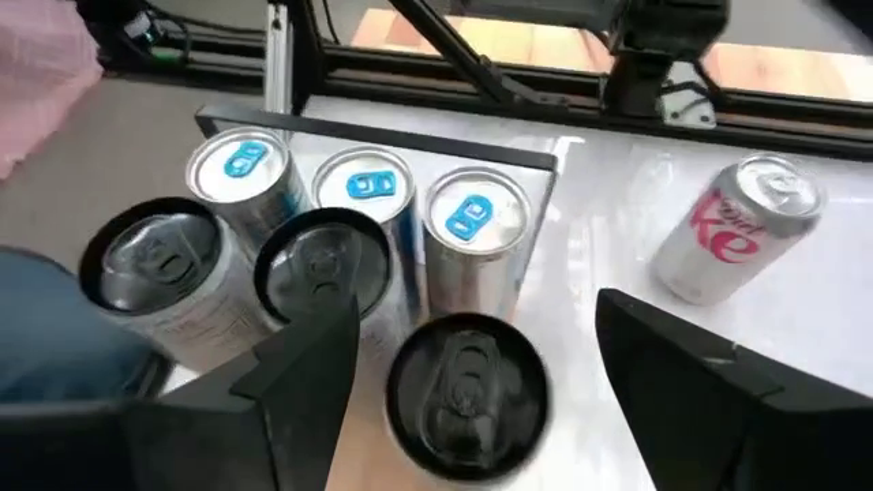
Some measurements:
Question: How far away is the Diet Coke can at pixel [737, 232] from the hand's fingertips?
Options: 27 cm | 52 cm | 101 cm
Answer: 27 cm

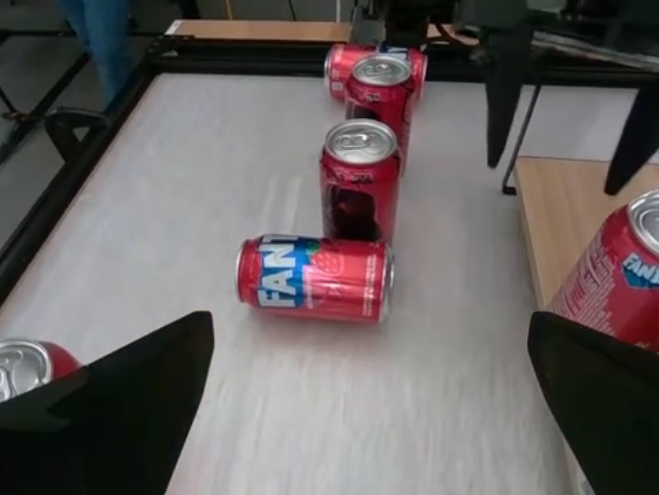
Question: How far away is the red can at pixel [316, 275] from the hand's fingertips?
Options: 15 cm | 10 cm | 23 cm
Answer: 23 cm

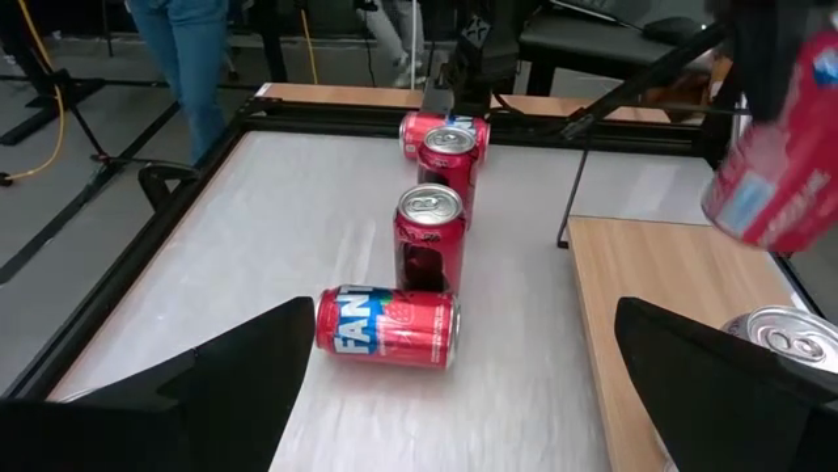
Question: How far away is the red can at pixel [783, 148] from the hand's fingertips?
Options: 6 cm | 9 cm | 14 cm | 22 cm
Answer: 22 cm

